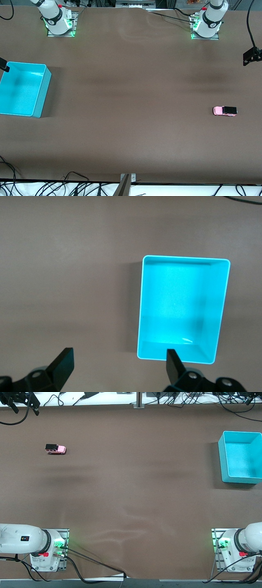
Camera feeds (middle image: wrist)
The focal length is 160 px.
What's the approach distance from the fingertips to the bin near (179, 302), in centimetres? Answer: 38.9 centimetres
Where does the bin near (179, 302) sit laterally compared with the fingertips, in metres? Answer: 0.182 metres to the right
